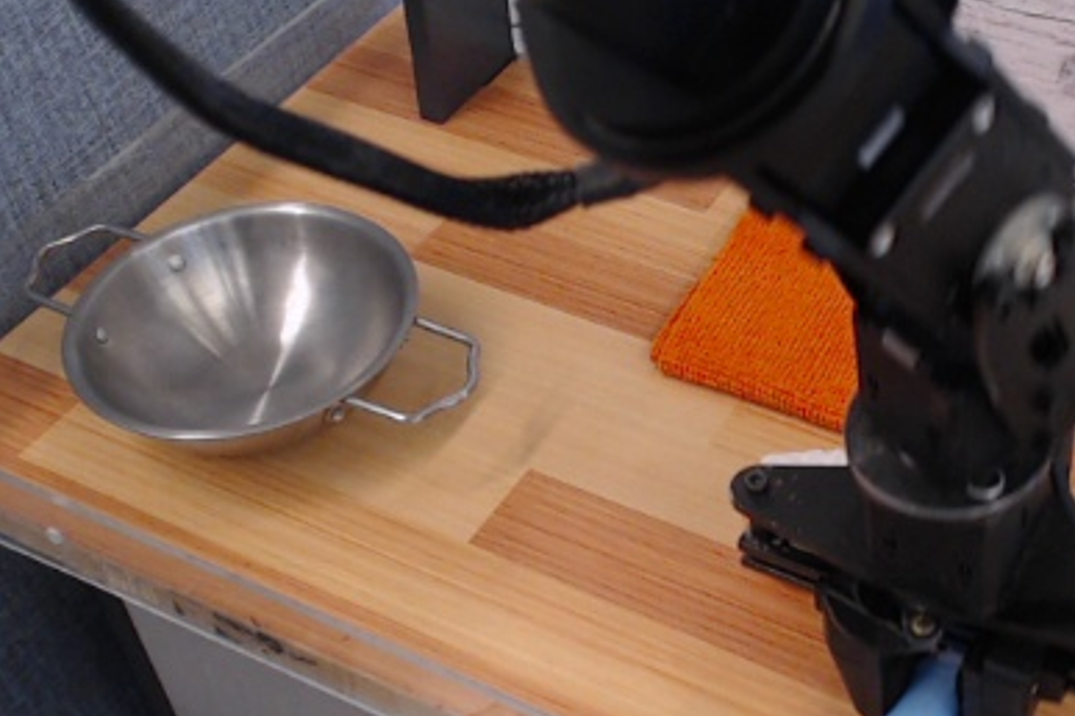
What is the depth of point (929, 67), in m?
0.22
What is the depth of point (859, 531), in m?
0.36
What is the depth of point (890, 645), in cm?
37.7
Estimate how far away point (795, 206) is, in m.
0.23
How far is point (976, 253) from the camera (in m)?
0.25
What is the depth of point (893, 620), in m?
0.37
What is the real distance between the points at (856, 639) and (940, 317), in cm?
13.0
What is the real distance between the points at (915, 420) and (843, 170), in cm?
7.8
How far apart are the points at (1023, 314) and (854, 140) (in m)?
0.05
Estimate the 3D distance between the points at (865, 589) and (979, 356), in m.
0.12
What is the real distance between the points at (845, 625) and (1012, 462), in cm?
7.4
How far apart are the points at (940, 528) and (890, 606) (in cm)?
6.4
